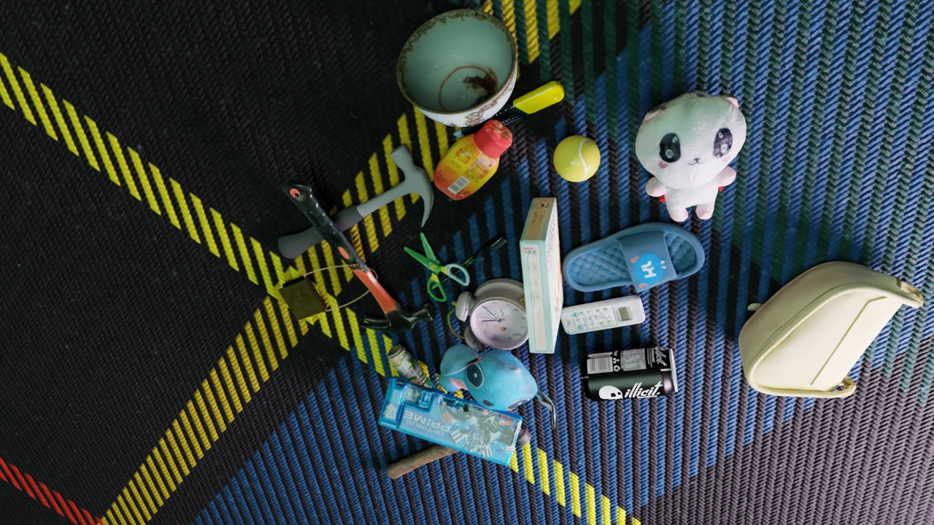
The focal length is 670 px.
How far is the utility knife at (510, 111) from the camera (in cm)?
95.9
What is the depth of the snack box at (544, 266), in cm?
101.2
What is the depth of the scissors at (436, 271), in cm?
110.9
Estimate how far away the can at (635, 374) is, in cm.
111.0
